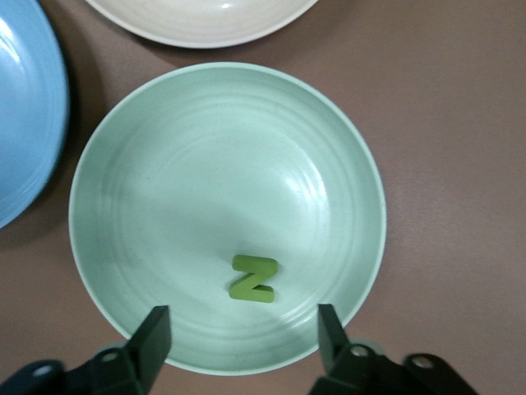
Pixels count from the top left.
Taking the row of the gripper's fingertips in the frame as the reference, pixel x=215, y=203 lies above it.
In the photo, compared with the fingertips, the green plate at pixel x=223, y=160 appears higher.
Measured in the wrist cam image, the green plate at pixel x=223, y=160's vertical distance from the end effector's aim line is 79mm up.
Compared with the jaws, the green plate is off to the left.
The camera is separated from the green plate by 216mm.
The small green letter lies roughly 56mm from the fingertips.
